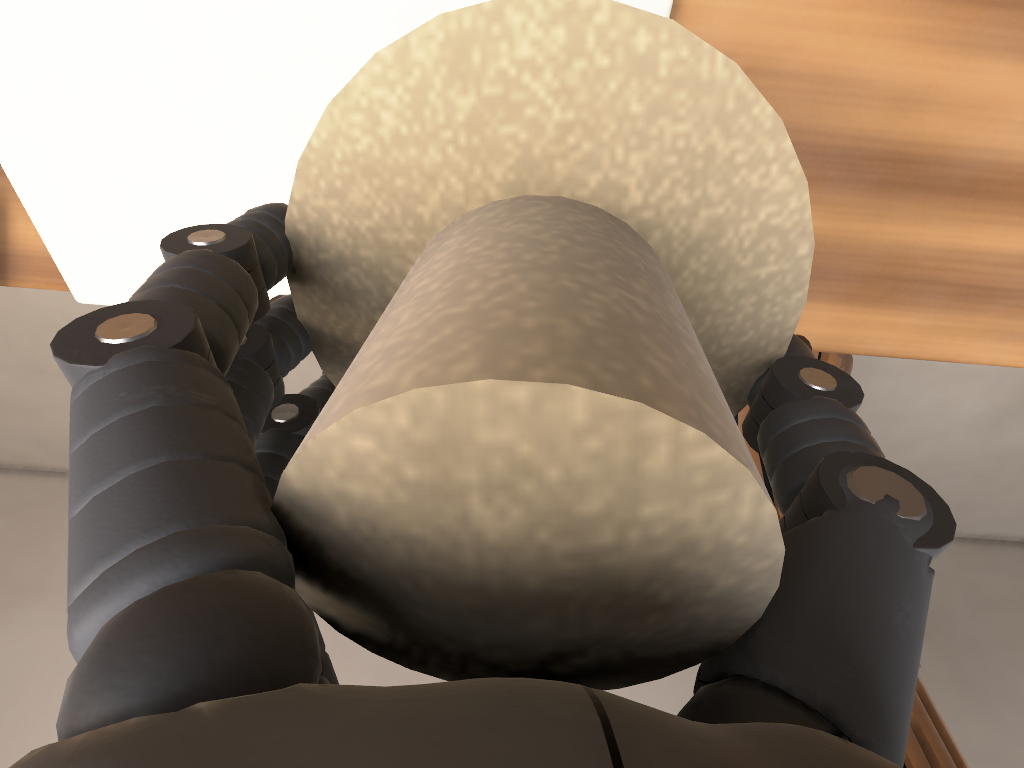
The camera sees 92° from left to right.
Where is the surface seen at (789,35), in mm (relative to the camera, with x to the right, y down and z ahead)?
(133, -168, 236)

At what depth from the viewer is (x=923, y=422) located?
4.419ft

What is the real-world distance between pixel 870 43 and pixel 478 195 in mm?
264

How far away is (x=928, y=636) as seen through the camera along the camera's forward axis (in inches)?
54.75

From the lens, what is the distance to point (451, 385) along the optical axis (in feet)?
0.141

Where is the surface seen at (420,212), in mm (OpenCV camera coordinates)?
(-18, -34, 96)

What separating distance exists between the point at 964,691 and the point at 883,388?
0.821 metres

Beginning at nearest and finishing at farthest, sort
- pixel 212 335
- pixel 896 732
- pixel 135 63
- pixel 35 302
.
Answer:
pixel 896 732, pixel 212 335, pixel 135 63, pixel 35 302

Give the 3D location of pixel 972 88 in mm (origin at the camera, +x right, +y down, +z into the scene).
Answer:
(232, -149, 247)

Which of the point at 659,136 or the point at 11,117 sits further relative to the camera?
the point at 11,117

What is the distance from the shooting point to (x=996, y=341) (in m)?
0.340

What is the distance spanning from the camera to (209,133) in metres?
0.264

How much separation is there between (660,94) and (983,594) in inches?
83.76

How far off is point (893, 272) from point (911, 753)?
61.6 centimetres

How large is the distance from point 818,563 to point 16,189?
42.1cm

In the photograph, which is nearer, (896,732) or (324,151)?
(896,732)

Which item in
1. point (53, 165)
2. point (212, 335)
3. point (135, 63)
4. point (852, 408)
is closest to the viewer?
point (212, 335)

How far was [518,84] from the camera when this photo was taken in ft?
0.282

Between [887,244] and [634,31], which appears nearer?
[634,31]

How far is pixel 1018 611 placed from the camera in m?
1.471

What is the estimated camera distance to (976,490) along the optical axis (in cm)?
151.6

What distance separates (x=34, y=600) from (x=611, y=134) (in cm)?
184.9

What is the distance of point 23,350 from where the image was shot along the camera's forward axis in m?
1.287
